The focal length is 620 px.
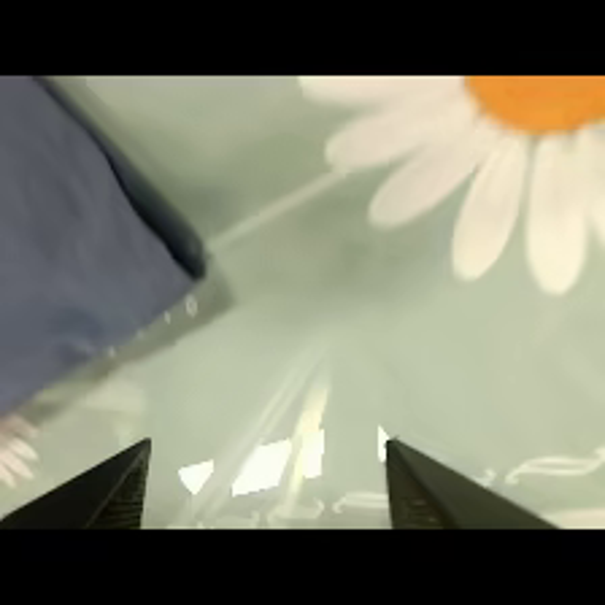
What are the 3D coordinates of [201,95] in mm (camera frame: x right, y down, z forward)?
(-19, -76, 196)

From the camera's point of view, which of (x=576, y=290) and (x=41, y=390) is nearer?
(x=576, y=290)

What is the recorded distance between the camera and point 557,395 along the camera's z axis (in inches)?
7.89

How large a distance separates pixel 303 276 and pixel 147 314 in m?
0.073

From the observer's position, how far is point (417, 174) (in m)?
0.180

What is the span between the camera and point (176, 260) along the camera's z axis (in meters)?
0.233

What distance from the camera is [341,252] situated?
0.666 ft

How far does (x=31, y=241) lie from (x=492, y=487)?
20.7cm

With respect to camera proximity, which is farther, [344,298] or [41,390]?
[41,390]

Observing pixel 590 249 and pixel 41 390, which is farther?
pixel 41 390

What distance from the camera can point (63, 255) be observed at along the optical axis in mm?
254

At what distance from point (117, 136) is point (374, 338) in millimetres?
114

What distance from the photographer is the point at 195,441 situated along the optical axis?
282 mm

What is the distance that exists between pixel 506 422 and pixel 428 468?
0.060 metres

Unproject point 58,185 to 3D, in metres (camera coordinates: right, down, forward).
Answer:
(-0.078, -0.057, 0.235)

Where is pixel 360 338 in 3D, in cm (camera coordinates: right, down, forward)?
(3.5, 0.1, 21.9)

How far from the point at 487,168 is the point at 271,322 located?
93 millimetres

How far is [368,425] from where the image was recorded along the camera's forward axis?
237 millimetres

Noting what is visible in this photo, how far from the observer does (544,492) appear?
0.731 feet

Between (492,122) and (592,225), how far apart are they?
0.129ft

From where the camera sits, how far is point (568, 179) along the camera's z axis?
166 millimetres
